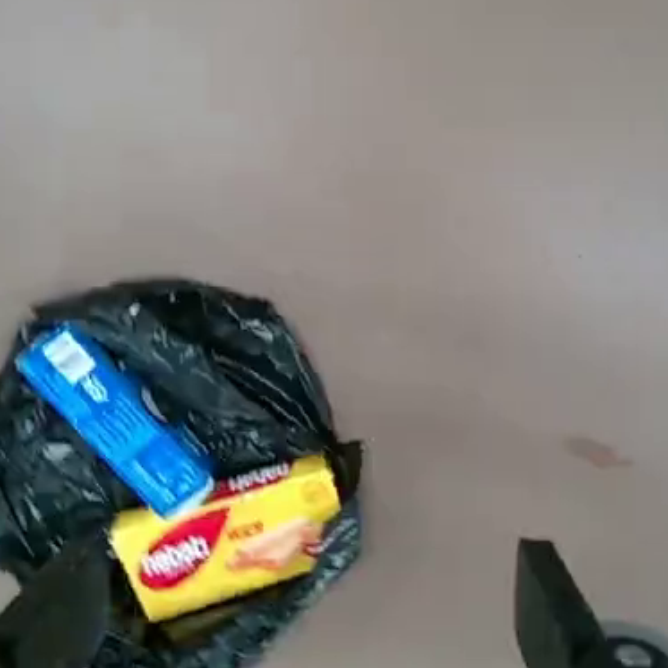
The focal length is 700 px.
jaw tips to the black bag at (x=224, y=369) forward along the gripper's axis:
42.6 cm
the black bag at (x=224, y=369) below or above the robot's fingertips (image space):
above
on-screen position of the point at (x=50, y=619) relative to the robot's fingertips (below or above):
below
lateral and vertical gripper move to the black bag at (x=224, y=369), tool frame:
left: 10.6 cm, down: 4.1 cm
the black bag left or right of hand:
left
